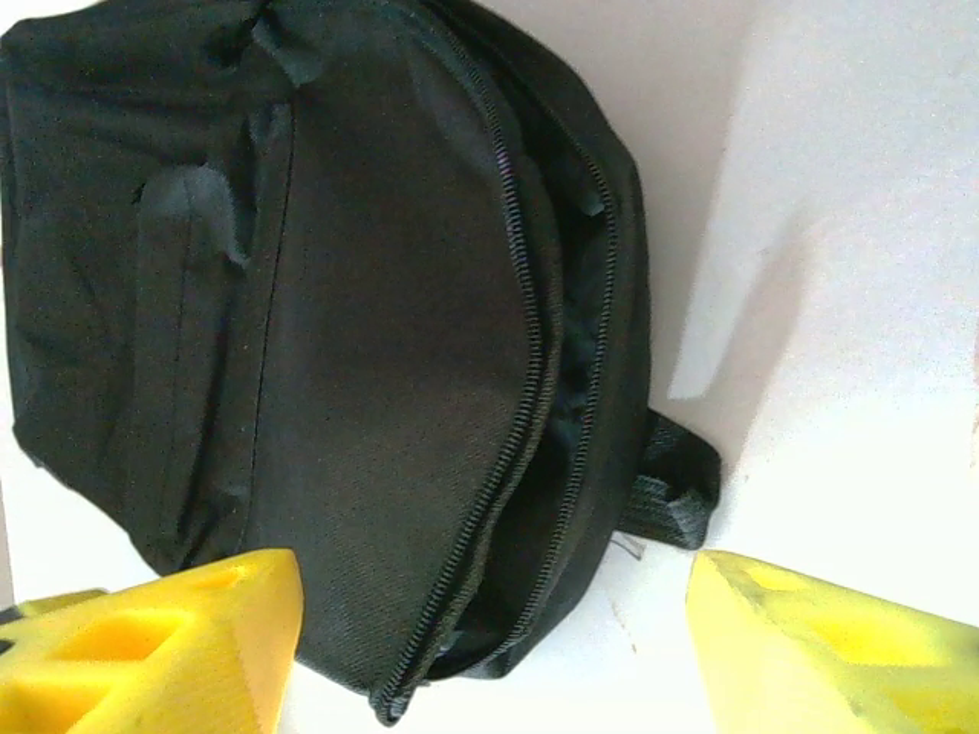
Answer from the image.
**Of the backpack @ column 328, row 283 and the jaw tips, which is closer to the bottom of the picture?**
the jaw tips

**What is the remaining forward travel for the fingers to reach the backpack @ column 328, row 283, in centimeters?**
14.6cm

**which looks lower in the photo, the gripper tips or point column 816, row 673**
point column 816, row 673

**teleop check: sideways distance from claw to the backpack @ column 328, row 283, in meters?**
0.062m to the left

